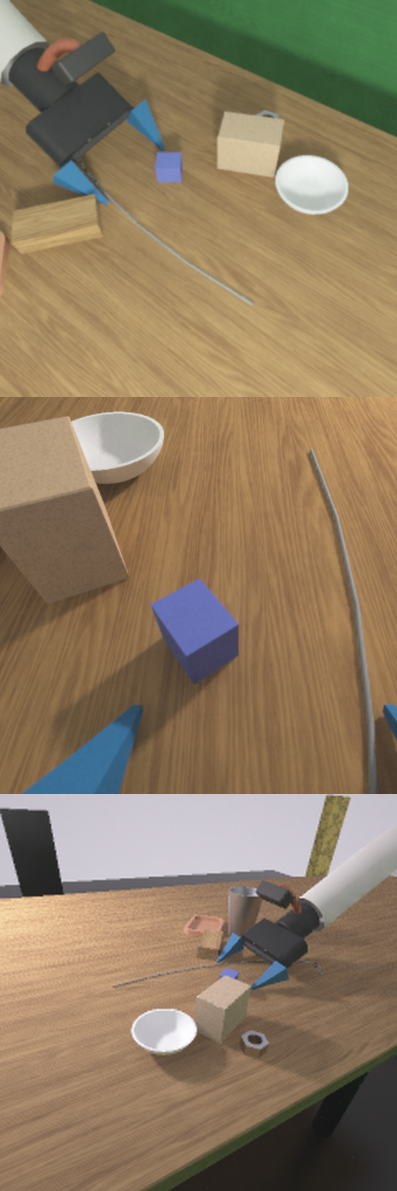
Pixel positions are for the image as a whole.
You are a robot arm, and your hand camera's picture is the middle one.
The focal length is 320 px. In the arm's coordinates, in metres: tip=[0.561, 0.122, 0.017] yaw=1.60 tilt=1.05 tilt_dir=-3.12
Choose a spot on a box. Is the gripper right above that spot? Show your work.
Box: pixel (46, 508)
Spot straight below the gripper: (262, 709)
Gap right in the picture ~ -0.090 m
Gap up in the picture ~ 0.067 m
Picture right, in the arm's axes = (cos(yaw), sin(yaw)) = (cos(1.60), sin(1.60)) = (-0.029, 1.000)
Picture up, in the arm's axes = (-sin(yaw), cos(yaw)) = (-1.000, -0.029)
Move = gap right * picture right + gap up * picture up = -0.090 * (-0.029, 1.000) + 0.067 * (-1.000, -0.029) = (-0.064, -0.092) m
Target = tip + move = (0.561, 0.122) + (-0.064, -0.092) = (0.497, 0.030) m
Length of the move = sqrt((-0.064)**2 + (-0.092)**2) = 0.112 m
Lined up (within 0.02 m)? 0.112 >= 0.02, so no
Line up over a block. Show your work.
Block: pixel (197, 629)
Spot straight below the gripper: (262, 709)
Gap right in the picture ~ -0.026 m
Gap up in the picture ~ 0.024 m
Picture right, in the arm's axes = (cos(yaw), sin(yaw)) = (cos(1.60), sin(1.60)) = (-0.029, 1.000)
Picture up, in the arm's axes = (-sin(yaw), cos(yaw)) = (-1.000, -0.029)
Move = gap right * picture right + gap up * picture up = -0.026 * (-0.029, 1.000) + 0.024 * (-1.000, -0.029) = (-0.023, -0.027) m
Target = tip + move = (0.561, 0.122) + (-0.023, -0.027) = (0.538, 0.095) m
Length of the move = sqrt((-0.023)**2 + (-0.027)**2) = 0.035 m
Lined up before the move (within 0.02 m)? 0.035 >= 0.02, so no
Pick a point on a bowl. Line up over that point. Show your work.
Bowl: pixel (119, 444)
Spot straight below the gripper: (262, 709)
Gap right in the picture ~ -0.107 m
Gap up in the picture ~ 0.214 m
Picture right, in the arm's axes = (cos(yaw), sin(yaw)) = (cos(1.60), sin(1.60)) = (-0.029, 1.000)
Picture up, in the arm's axes = (-sin(yaw), cos(yaw)) = (-1.000, -0.029)
Move = gap right * picture right + gap up * picture up = -0.107 * (-0.029, 1.000) + 0.214 * (-1.000, -0.029) = (-0.211, -0.113) m
Target = tip + move = (0.561, 0.122) + (-0.211, -0.113) = (0.350, 0.009) m
Length of the move = sqrt((-0.211)**2 + (-0.113)**2) = 0.239 m
Lined up before the move (within 0.02 m)? 0.239 >= 0.02, so no
